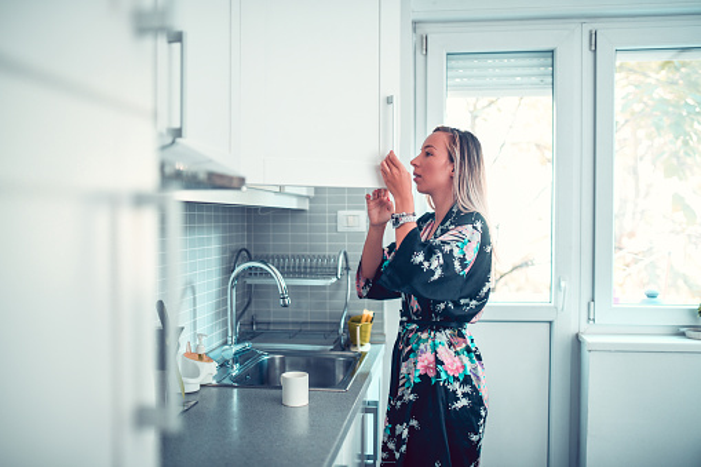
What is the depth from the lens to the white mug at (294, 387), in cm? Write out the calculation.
Edges: (294, 370), (294, 407)
Actual span parallel to the image plane: about 9.3 cm
Apparent span = 407 - 370 = 37 px
Focal length: about 560 px
Depth = focal length * actual span / apparent span = 560 * 9.3 / 37 = 140.8 cm
